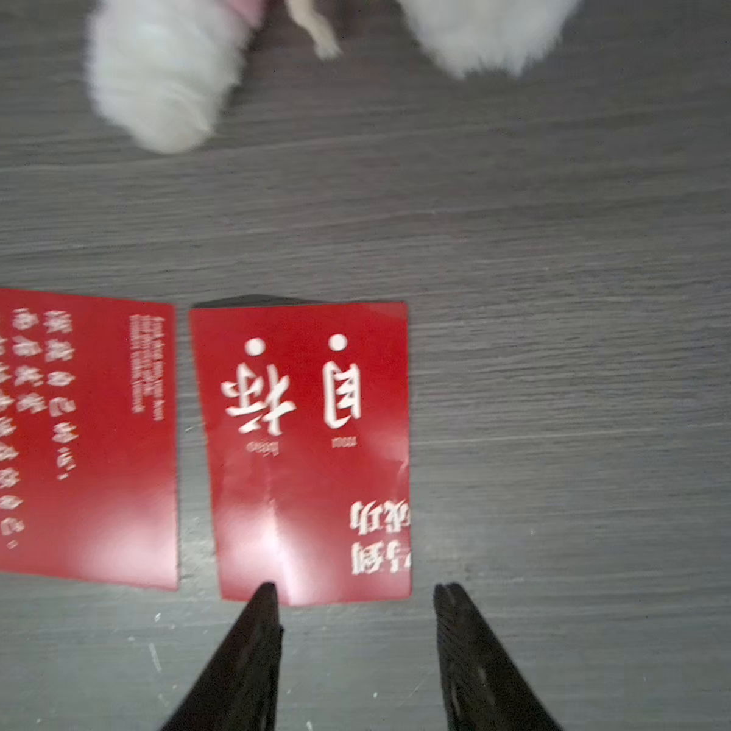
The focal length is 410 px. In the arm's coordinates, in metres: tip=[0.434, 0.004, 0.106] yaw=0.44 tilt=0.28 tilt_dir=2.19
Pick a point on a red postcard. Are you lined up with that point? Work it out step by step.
Red postcard: pixel (70, 361)
Where the gripper would land: (384, 443)
Error right in the picture ≈ -0.145 m
Error up in the picture ≈ 0.035 m
Picture right, in the arm's axes = (cos(yaw), sin(yaw)) = (cos(0.44), sin(0.44)) = (0.905, 0.426)
Picture up, in the arm's axes = (-sin(yaw), cos(yaw)) = (-0.426, 0.905)
Move = error right × picture right + error up × picture up = -0.145 × (0.905, 0.426) + 0.035 × (-0.426, 0.905) = (-0.146, -0.030) m
New position = tip + move = (0.434, 0.004) + (-0.146, -0.030) = (0.288, -0.026) m
Length of the move = √((-0.146)² + (-0.030)²) = 0.149 m
Lined up (within 0.02 m)? 0.149 ≥ 0.02, so no
